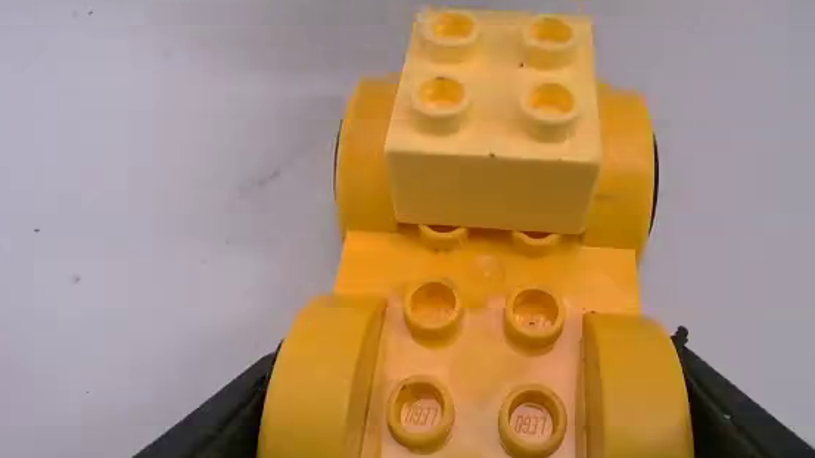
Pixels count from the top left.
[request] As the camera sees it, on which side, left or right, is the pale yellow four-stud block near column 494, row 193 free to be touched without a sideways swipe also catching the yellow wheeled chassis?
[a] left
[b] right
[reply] [b]
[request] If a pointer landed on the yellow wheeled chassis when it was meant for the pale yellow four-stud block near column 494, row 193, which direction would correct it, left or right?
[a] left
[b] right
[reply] [b]
